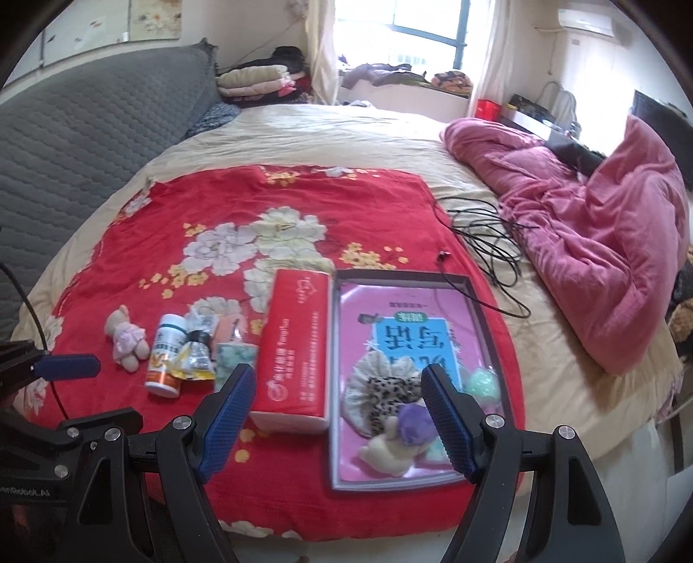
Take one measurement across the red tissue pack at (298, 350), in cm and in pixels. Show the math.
Actual size ~ 7.1 cm
Edges: (259, 350), (329, 351)
Size in the image = sqrt((329 - 259)**2 + (351 - 350)**2) = 70 px
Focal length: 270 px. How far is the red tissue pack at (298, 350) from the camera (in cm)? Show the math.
Depth = focal length * actual size / size in the image = 270 * 7.1 / 70 = 27.4 cm
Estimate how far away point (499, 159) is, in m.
0.708
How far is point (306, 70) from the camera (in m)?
1.799
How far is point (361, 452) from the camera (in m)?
0.245
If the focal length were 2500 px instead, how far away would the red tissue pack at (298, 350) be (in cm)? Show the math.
Depth = focal length * actual size / size in the image = 2500 * 7.1 / 70 = 253.6 cm
